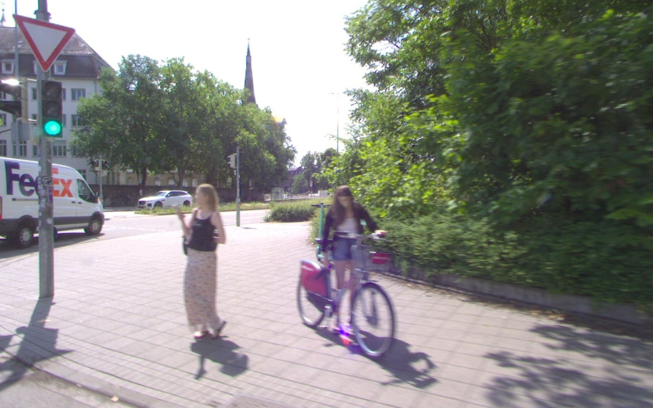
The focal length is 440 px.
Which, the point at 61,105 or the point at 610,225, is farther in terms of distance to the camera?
the point at 61,105

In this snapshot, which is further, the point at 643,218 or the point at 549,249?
the point at 549,249

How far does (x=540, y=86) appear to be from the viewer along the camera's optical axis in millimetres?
6356

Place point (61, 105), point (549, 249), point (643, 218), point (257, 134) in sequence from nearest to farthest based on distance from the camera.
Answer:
point (643, 218)
point (549, 249)
point (61, 105)
point (257, 134)

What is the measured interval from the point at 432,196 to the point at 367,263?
4.47 meters

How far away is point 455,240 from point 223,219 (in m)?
3.42

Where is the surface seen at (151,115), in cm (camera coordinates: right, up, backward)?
(-1854, 900, -4516)

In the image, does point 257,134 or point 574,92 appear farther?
point 257,134

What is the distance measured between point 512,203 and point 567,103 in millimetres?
1367

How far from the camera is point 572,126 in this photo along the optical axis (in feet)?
18.9

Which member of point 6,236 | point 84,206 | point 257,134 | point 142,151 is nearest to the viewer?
point 6,236

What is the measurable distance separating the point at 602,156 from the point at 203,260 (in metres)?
4.70

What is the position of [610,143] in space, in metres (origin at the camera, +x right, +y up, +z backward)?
(3.33, 0.69, -5.28)

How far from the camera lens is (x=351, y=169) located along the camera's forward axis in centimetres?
1303

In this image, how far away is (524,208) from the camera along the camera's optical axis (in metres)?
5.60

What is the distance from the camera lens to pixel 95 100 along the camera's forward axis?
46.8m

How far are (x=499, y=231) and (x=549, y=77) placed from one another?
2026 millimetres

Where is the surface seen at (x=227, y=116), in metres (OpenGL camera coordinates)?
(-12.44, 10.49, -53.62)

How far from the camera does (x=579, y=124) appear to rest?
212 inches

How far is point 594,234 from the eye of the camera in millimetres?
5168

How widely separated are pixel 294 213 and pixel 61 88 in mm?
15979

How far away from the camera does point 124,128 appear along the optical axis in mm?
44122

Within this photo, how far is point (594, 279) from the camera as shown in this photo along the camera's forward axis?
5.12 m
